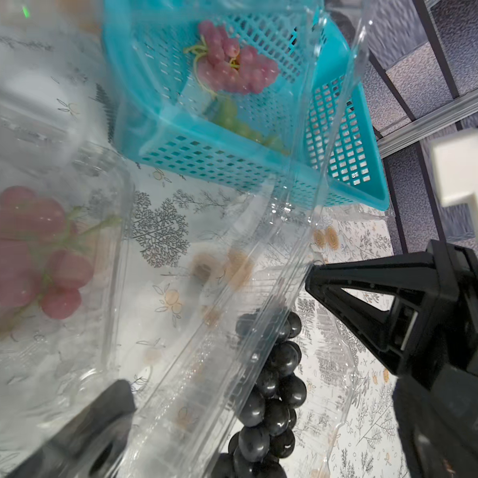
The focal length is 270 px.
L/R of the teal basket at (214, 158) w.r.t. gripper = left
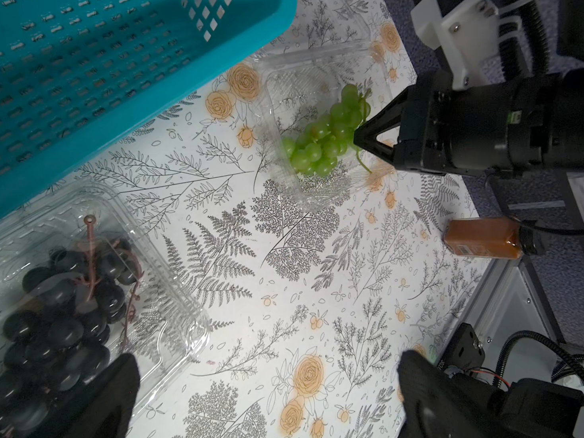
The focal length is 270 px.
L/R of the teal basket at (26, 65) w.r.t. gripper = left
